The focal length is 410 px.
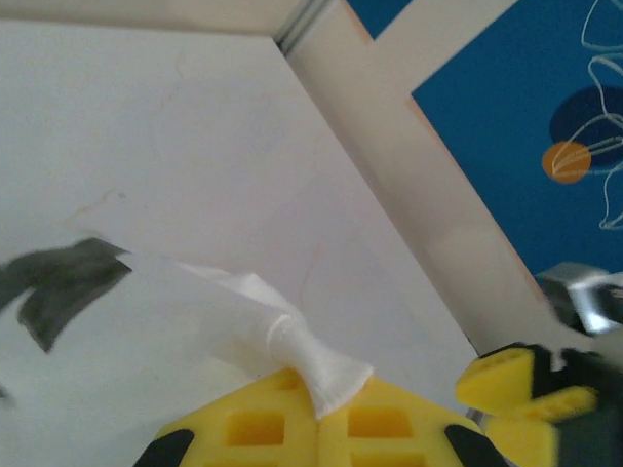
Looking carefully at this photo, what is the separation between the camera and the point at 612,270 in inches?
22.99

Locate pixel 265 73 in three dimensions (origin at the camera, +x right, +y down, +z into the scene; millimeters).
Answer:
(-76, -264, 665)

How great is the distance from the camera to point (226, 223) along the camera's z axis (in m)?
0.480

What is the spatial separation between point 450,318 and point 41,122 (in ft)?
2.054

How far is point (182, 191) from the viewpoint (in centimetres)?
46.2

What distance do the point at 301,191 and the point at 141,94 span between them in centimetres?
24.1

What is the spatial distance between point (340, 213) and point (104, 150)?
0.334 m

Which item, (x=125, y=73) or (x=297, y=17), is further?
(x=297, y=17)

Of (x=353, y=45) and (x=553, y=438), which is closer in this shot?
(x=553, y=438)

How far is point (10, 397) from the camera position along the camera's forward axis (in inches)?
11.22

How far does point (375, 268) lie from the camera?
0.613m

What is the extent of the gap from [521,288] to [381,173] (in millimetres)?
314

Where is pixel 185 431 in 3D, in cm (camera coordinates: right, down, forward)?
(-2.0, 3.1, 6.3)

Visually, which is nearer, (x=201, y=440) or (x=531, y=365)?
(x=201, y=440)

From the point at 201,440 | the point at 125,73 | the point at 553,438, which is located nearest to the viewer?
the point at 201,440

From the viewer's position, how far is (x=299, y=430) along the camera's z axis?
6.4cm

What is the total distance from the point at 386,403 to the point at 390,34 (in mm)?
703

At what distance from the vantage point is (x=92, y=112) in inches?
17.10

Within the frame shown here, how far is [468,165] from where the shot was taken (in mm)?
657

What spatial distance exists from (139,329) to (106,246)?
8.9 centimetres

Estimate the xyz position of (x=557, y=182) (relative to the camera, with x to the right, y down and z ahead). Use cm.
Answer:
(36.4, -7.6, 59.0)

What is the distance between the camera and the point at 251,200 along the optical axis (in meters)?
0.522

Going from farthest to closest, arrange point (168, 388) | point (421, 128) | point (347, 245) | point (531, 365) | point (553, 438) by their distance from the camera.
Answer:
point (421, 128) > point (347, 245) > point (168, 388) > point (531, 365) > point (553, 438)
